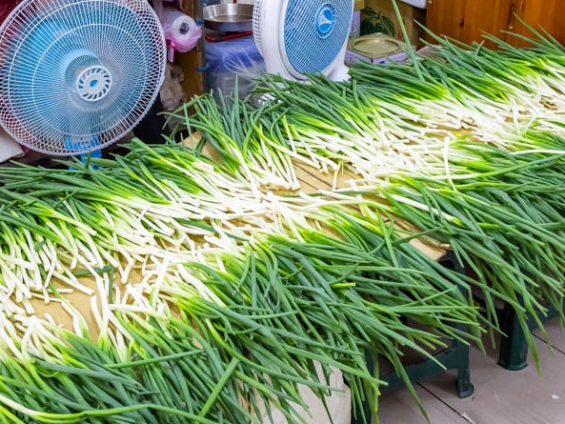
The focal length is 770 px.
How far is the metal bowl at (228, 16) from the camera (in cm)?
281.4
